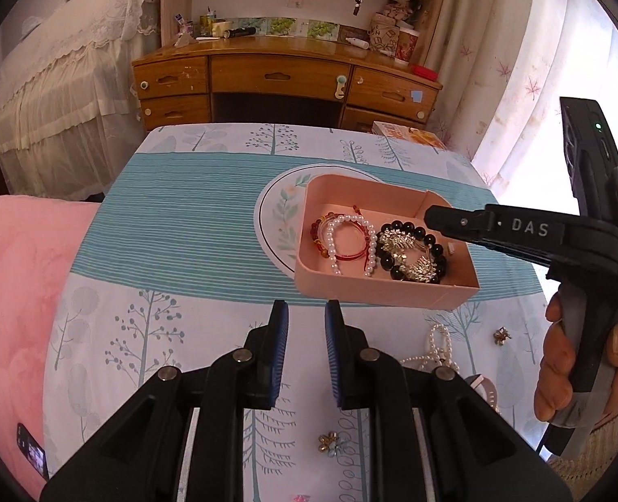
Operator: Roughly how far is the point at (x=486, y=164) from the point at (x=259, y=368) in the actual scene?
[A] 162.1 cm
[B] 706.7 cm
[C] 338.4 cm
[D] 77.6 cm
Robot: [D] 77.6 cm
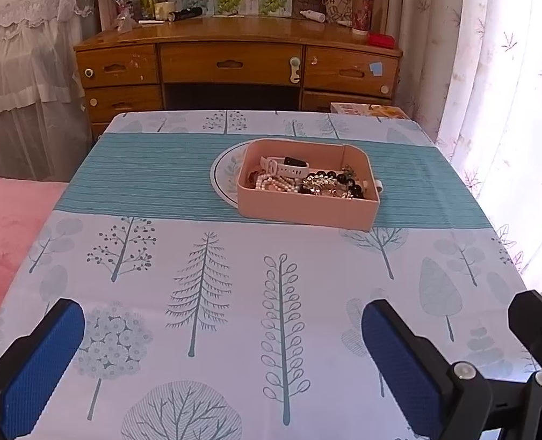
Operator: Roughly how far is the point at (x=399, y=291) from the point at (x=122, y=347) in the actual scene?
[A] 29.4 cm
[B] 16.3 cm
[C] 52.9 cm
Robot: [A] 29.4 cm
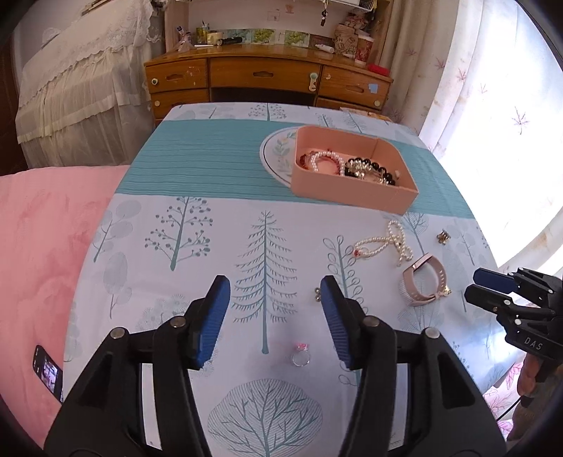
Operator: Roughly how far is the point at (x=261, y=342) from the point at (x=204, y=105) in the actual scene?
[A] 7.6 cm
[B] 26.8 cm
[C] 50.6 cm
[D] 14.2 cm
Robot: [C] 50.6 cm
